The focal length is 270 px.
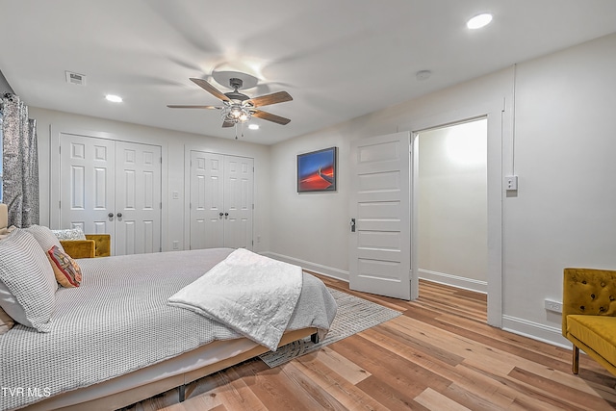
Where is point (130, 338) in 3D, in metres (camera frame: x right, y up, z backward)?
(-0.90, -0.67, -1.38)

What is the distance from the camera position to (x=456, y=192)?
12.7 feet

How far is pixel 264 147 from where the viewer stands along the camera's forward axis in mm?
5688

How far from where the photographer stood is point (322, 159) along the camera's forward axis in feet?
14.8

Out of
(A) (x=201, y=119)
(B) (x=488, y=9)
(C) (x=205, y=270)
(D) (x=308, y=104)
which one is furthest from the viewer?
(A) (x=201, y=119)

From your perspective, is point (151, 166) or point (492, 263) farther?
point (151, 166)

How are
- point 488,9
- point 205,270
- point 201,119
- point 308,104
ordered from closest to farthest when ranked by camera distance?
point 488,9 < point 205,270 < point 308,104 < point 201,119

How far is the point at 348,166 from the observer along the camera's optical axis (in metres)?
4.12

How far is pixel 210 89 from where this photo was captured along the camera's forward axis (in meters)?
2.19

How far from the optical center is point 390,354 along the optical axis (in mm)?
2088

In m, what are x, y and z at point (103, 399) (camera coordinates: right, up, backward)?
(-1.03, -0.98, -1.37)

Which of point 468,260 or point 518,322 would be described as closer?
point 518,322

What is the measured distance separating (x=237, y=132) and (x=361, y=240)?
280 cm

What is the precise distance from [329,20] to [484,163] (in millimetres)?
2881

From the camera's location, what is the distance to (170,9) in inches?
68.5

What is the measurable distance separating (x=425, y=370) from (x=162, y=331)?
5.66ft

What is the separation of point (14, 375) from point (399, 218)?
3225 mm

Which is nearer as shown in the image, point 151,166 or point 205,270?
point 205,270

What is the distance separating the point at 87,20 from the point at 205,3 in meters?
0.89

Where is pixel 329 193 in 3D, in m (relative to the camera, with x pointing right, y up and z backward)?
(0.35, 0.19, -4.43)

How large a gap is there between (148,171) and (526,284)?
5055mm

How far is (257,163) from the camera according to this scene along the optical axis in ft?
18.3

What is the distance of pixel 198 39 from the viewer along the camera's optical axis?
205cm
